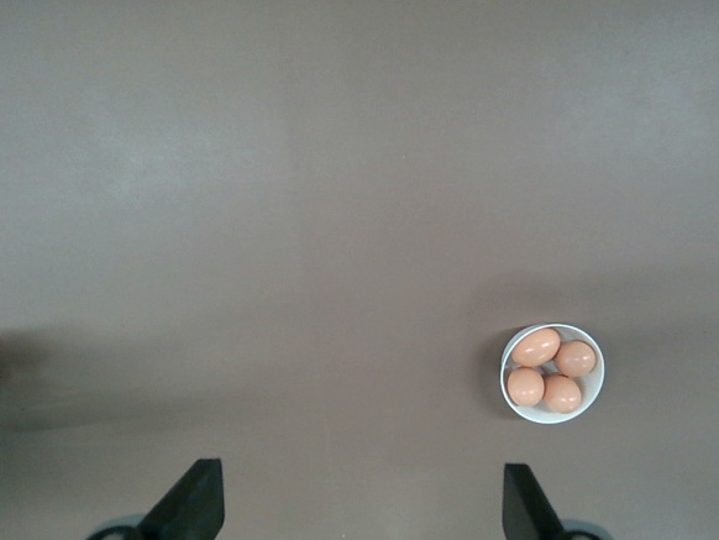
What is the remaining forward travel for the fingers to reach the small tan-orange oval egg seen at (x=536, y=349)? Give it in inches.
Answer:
about 14.6 inches
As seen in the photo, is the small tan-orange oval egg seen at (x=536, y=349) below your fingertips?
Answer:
no
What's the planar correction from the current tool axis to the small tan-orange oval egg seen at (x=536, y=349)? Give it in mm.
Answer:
right by 170 millimeters, down by 40 millimeters
